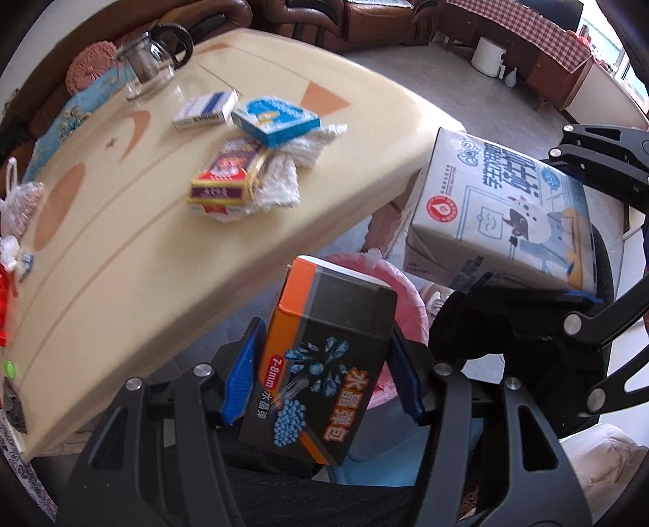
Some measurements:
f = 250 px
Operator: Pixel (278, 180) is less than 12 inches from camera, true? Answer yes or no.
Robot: Yes.
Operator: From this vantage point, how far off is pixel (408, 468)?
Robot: ~11.0 inches.
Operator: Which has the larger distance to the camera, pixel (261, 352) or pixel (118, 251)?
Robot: Pixel (118, 251).
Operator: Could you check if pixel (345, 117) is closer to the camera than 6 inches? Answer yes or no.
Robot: No.
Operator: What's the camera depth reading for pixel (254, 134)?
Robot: ~8.9 inches.
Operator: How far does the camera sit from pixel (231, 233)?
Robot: ~8.6 inches.
